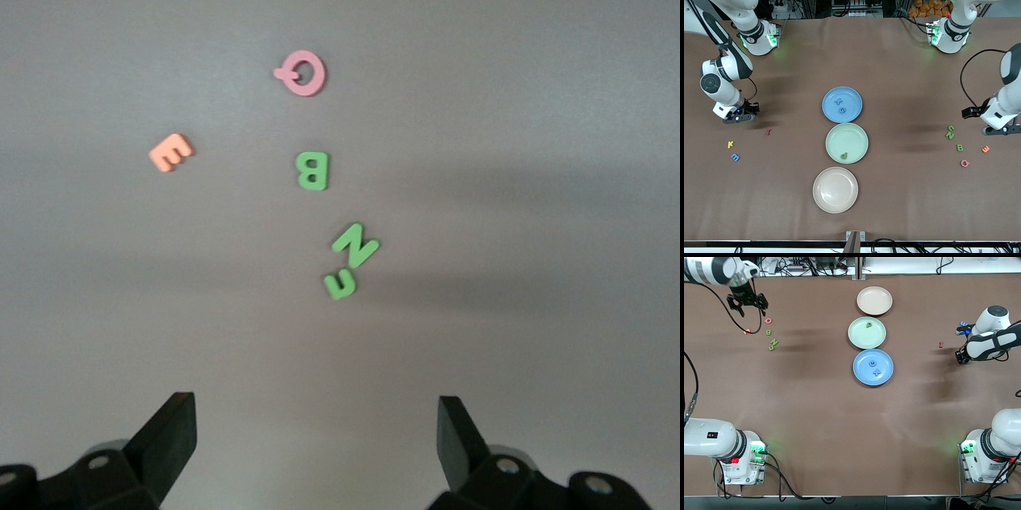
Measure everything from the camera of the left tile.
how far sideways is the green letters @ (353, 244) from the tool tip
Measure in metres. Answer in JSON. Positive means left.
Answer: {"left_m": -0.018}
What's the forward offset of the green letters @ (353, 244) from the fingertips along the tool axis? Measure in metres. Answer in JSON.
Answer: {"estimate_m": 0.198}
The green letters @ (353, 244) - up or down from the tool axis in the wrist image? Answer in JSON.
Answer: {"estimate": "up"}
